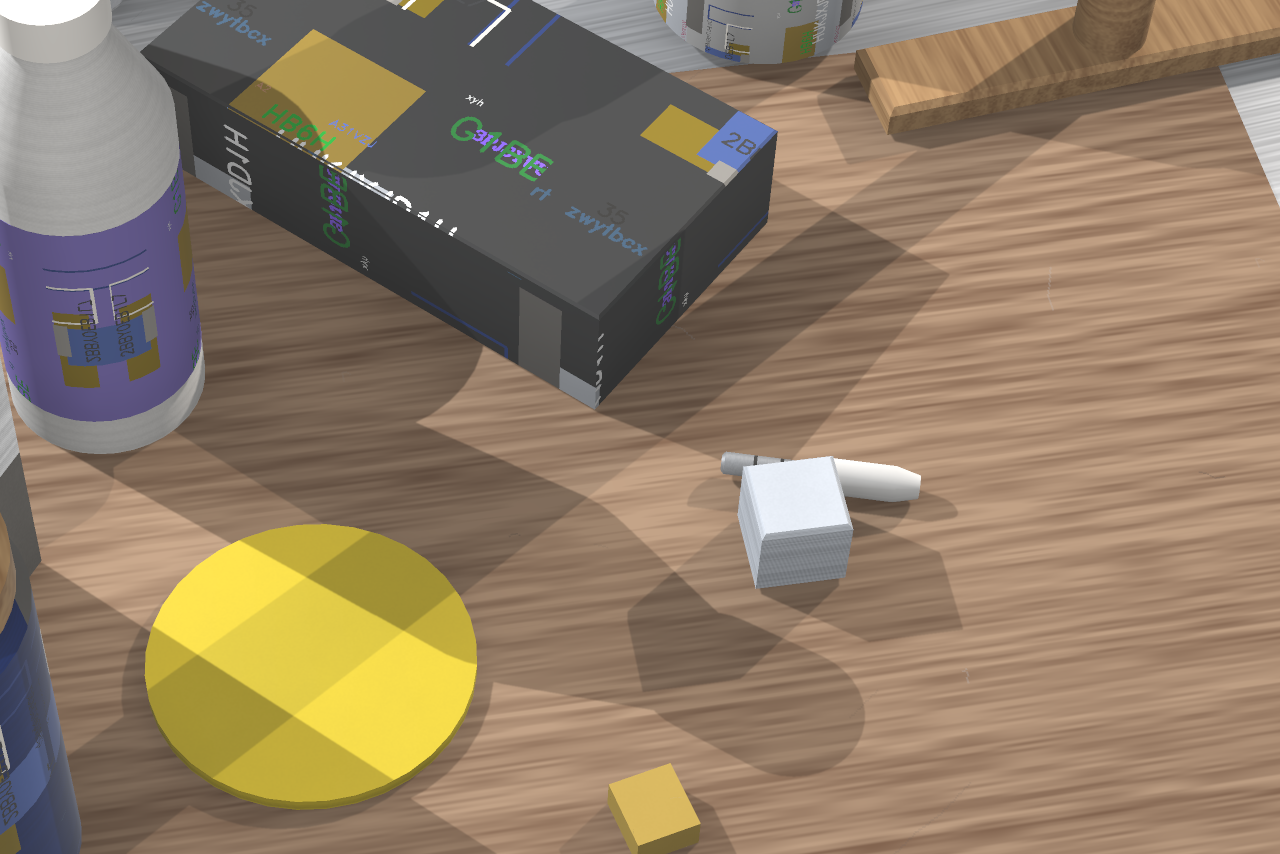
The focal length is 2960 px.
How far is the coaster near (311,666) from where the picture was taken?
31.1in.
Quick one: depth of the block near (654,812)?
29.9in.
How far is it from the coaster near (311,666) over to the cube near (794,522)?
5.3in.
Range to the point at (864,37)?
37.4in.
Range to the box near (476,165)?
33.5in.
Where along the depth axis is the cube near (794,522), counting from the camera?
31.5in.
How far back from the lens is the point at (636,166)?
33.6in.
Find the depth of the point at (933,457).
33.3in.
